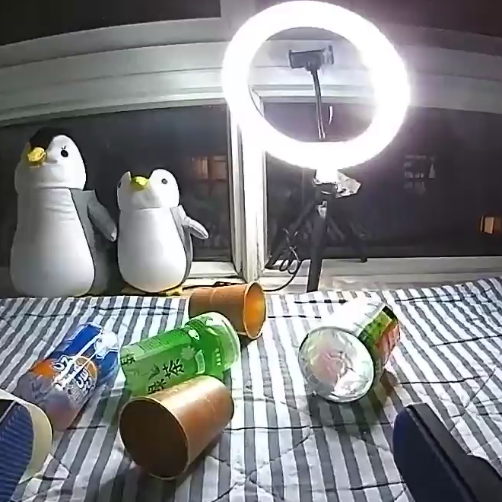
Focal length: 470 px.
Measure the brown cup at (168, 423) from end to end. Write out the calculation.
Physical size ≈ 10.0 cm
Edge pixels: (133, 461), (212, 377)
Apparent size = √((212 - 133)² + (461 - 377)²) = 115 px
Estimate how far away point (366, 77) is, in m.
0.680
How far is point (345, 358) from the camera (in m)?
0.435
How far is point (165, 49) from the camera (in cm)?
70.5
